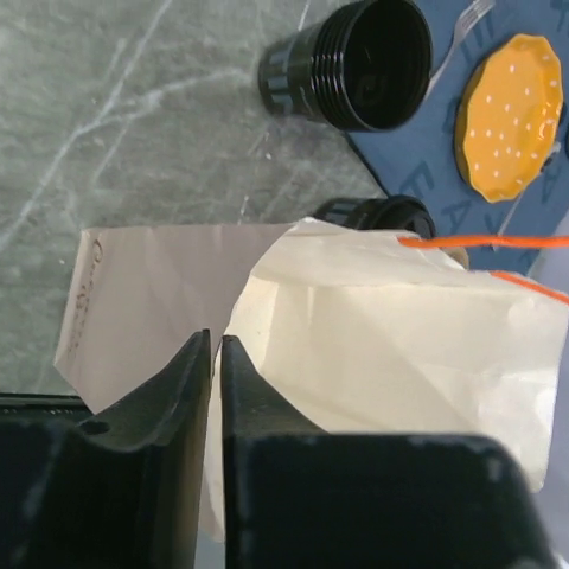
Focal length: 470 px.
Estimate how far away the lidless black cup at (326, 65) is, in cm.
37.6
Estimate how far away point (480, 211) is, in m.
0.625
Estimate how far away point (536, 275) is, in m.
0.763
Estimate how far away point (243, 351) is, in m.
0.123
